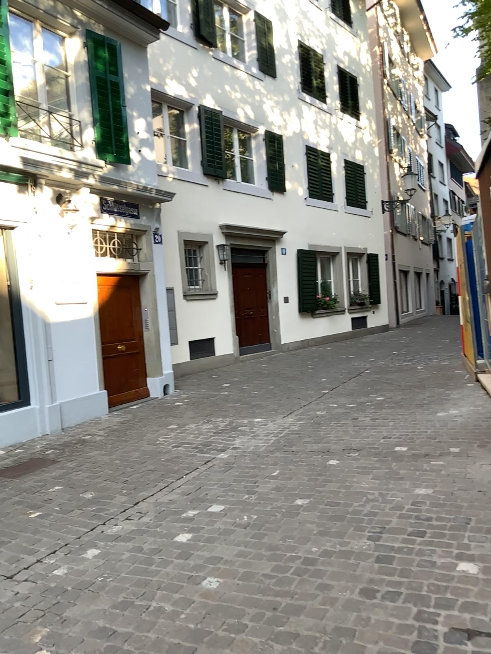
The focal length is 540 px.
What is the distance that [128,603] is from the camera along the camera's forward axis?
8.28 feet

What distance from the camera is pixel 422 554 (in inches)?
106

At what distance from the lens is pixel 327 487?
12.3 ft

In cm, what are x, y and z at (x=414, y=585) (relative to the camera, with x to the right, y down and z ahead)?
(75, 118, 242)

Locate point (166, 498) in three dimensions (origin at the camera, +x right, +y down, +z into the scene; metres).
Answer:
(-0.56, 1.28, 3.90)

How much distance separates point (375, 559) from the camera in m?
2.69

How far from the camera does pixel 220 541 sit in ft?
10.1

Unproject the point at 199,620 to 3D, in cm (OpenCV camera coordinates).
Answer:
(-19, 128, 232)

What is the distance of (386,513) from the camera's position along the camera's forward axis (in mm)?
3221

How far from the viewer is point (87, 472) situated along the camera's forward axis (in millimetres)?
4699

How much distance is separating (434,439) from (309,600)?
259 cm

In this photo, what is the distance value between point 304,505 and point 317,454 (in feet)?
3.58

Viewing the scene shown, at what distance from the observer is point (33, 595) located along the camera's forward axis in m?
2.69

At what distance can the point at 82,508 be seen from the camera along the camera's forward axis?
3852mm
